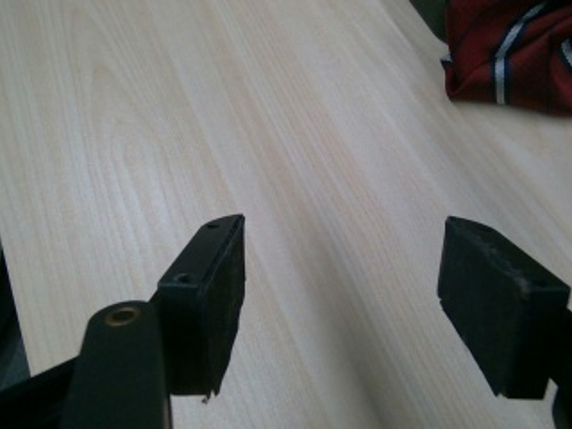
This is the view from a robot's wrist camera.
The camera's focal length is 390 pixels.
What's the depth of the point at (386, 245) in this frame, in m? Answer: 0.162 metres
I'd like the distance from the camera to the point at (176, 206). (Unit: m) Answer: 0.179 metres
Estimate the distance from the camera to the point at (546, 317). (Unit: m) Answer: 0.067 metres
